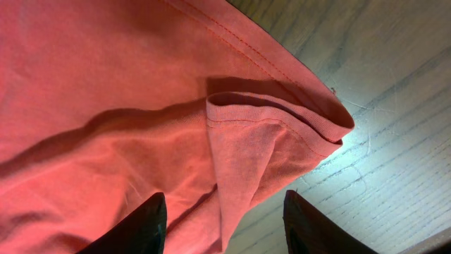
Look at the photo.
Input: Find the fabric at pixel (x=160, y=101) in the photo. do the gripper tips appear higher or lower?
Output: Lower.
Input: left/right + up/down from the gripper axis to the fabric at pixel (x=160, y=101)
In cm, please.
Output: Left by 4.4 centimeters, then up by 2.1 centimeters.
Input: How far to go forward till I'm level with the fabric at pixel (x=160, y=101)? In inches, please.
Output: ~3.1 inches.
